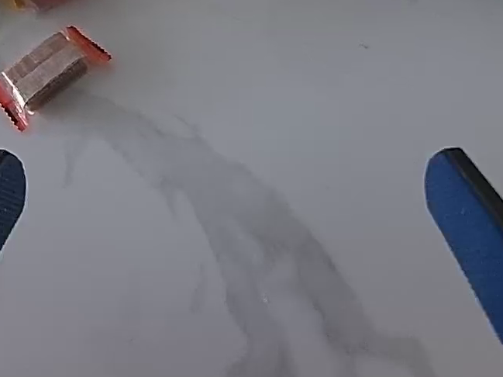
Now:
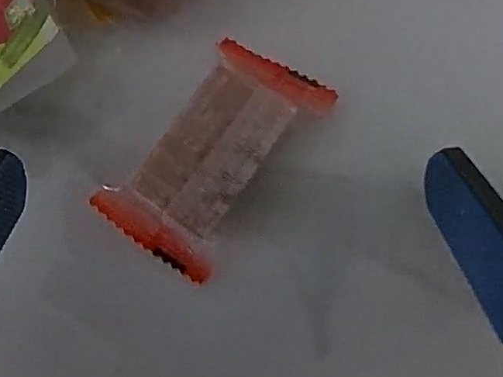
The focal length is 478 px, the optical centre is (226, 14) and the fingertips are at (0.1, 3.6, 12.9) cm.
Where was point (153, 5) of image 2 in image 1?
[42, 2]
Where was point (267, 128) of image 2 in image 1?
[67, 59]
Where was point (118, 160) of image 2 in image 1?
[1, 64]
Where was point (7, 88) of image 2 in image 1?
out of view
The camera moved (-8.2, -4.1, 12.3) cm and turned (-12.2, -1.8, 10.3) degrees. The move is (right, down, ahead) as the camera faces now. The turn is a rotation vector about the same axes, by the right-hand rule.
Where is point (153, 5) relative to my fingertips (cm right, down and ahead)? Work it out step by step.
Match in image 1: (42, 2)
Lens distortion: too large to triangulate
Estimated depth ≈ 13.9 cm
Right of the camera = (x - centre x) * depth / focal length = (153 - 226) * 13.9 / 478 = -2.1 cm
Down from the camera = (y - centre y) * depth / focal length = (5 - 14) * 13.9 / 478 = -0.3 cm
Offset = (right, down, depth) - fingertips = (-2.1, -0.3, 13.9) - (0.1, 3.6, 12.9) = (-2.2, -3.9, 1.0) cm
Between the fingers? no
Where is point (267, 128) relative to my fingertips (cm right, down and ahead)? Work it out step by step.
Match in image 1: (67, 59)
Lens distortion: small
Without the rotation = (67, 59) rotated by (12.2, 1.8, -10.3) degrees = (85, -16)
Disparity in x = 85 - 267 = -182 px
Pixels from centre = 85 - 226 = -141 px
Depth = (focal length * move right - pixels from centre * move ahead) / disparity = (478 * (-8.2) - (-141) * 12.3) / (-182) = (-3919.6 - (-1734.3)) / (-182) = -2185.3 / (-182) = 12.0 cm
Right of the camera = (x - centre x) * depth / focal length = (267 - 226) * 12.0 / 478 = 1.0 cm
Down from the camera = (y - centre y) * depth / focal length = (128 - 14) * 12.0 / 478 = 2.9 cm
Offset = (right, down, depth) - fingertips = (1.0, 2.9, 12.0) - (0.1, 3.6, 12.9) = (0.9, -0.7, -0.9) cm
Between the fingers? yes
